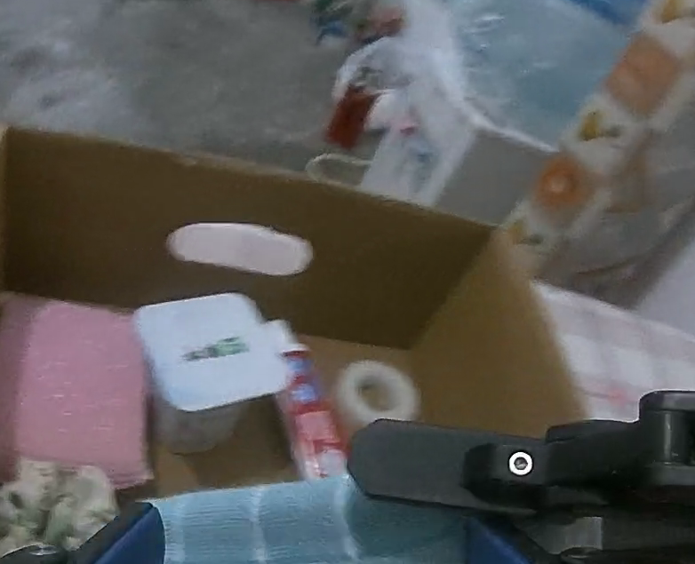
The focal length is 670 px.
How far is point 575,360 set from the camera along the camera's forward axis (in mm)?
494

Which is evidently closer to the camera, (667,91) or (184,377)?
(184,377)

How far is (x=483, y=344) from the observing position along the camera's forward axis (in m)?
0.363

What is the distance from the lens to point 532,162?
993 millimetres

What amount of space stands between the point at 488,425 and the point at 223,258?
16.8cm

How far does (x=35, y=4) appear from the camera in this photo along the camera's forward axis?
1.489 metres

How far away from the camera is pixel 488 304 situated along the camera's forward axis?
1.205 feet

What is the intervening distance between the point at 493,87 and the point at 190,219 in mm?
755

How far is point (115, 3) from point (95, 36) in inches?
9.38

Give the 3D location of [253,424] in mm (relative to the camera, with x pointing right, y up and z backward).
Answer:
(-50, -75, -346)

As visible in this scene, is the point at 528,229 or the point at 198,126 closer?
the point at 528,229

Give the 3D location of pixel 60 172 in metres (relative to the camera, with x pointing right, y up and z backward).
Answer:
(-0.138, 0.056, -0.302)

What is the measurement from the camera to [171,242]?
0.346 m

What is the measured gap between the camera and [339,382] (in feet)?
1.288

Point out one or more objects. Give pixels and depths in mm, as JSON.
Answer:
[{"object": "red toothpaste tube", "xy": [314, 409], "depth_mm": 346}, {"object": "white tub", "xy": [207, 364], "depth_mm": 291}, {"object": "floral cloth", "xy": [38, 524], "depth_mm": 218}, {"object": "tape roll", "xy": [380, 391], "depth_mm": 395}, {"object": "open cardboard box", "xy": [47, 204], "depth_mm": 311}, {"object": "checked tablecloth", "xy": [651, 346], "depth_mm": 556}]

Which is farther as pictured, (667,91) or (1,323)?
(667,91)

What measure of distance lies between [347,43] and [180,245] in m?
1.770

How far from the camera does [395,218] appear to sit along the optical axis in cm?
36.2
